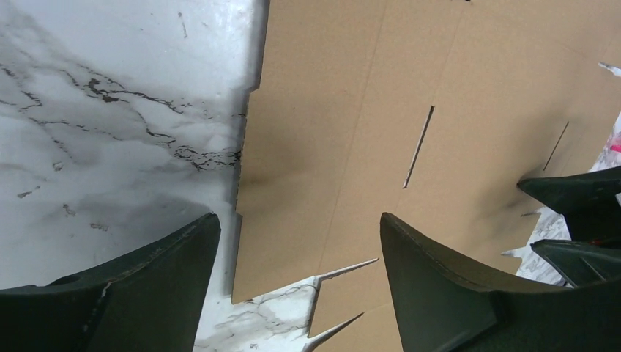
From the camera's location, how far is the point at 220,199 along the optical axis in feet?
0.491

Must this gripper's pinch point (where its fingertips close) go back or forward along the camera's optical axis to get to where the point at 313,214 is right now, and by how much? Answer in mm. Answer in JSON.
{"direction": "forward", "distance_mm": 39}

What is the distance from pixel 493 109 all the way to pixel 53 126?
274 millimetres

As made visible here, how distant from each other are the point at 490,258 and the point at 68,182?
0.436m

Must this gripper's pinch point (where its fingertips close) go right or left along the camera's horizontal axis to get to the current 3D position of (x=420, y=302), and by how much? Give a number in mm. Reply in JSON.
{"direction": "right", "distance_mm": 40}

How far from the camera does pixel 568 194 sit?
33.0 cm

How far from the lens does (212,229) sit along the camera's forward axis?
0.137m

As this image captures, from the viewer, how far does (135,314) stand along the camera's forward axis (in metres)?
0.077

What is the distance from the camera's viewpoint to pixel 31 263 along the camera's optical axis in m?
0.117

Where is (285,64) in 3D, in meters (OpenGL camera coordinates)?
(-0.012, 0.050, -0.139)

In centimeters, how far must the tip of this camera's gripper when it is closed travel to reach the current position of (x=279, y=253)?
4.5

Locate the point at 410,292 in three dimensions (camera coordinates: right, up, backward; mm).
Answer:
(32, -37, -104)

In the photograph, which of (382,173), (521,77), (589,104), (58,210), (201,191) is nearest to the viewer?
(58,210)

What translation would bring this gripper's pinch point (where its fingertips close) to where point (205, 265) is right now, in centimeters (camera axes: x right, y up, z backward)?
(-3.7, -1.6, 2.0)

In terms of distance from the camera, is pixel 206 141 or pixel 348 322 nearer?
pixel 206 141

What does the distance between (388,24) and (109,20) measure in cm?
12.2

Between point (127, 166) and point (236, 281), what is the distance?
0.089 meters

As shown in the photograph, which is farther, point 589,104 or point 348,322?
point 589,104

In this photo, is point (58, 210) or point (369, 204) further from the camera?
point (369, 204)

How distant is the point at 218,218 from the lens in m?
0.153

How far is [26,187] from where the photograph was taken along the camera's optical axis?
0.106m

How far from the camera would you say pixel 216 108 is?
130 millimetres

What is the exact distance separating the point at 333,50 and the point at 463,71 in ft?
0.361

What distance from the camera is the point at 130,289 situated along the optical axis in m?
0.076

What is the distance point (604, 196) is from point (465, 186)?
16.7 centimetres

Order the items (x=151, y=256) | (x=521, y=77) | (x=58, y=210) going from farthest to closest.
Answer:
(x=521, y=77)
(x=58, y=210)
(x=151, y=256)

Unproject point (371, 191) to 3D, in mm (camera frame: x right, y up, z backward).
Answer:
(38, -8, -209)
